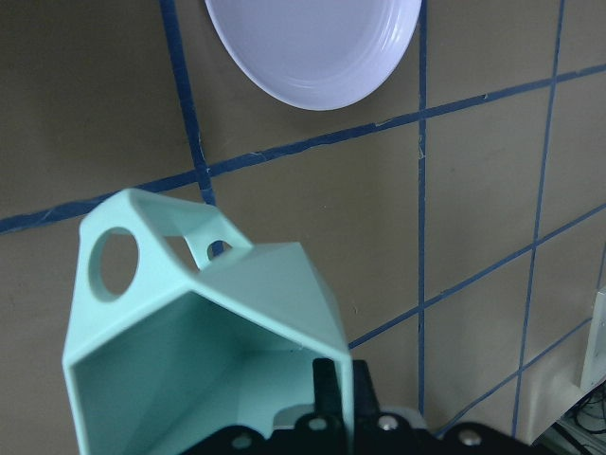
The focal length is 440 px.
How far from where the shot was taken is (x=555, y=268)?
0.727 meters

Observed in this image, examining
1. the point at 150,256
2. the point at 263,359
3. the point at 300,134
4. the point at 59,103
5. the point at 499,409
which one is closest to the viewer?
the point at 150,256

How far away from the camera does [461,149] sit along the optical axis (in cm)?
50.5

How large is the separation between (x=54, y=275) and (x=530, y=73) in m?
0.551

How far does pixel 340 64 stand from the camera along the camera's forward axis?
0.373 meters

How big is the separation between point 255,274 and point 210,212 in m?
0.077

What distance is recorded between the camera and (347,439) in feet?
0.370

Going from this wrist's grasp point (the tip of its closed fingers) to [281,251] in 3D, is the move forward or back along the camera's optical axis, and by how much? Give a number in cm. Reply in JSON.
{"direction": "forward", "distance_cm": 2.7}

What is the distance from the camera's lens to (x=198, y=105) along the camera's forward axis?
324 mm

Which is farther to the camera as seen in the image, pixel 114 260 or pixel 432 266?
pixel 432 266

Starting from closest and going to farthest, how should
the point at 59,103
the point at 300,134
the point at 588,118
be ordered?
the point at 59,103, the point at 300,134, the point at 588,118

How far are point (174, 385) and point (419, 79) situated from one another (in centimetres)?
37.6

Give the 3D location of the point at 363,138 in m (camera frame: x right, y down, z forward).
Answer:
(0.055, -0.086, 0.420)

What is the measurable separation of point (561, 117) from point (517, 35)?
166 mm

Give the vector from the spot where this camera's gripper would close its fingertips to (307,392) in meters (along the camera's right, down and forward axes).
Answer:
(-0.012, 0.015, 0.033)

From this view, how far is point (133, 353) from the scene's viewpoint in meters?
0.159

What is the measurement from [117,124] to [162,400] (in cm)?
20.2

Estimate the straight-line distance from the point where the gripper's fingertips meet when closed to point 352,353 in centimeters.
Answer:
35.7

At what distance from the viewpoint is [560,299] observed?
772 millimetres

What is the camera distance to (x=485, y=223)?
0.575 meters

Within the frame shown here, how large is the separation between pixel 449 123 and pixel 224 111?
264mm

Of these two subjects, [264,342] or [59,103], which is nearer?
[264,342]

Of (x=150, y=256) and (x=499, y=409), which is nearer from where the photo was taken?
(x=150, y=256)

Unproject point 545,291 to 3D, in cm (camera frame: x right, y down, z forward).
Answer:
(40.1, 10.4, 73.2)

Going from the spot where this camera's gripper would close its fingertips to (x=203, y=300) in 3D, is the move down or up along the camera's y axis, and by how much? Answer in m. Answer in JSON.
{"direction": "up", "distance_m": 0.024}

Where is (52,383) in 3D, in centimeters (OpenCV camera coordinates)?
(-18.8, 11.4, 32.5)

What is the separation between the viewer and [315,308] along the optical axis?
0.150 metres
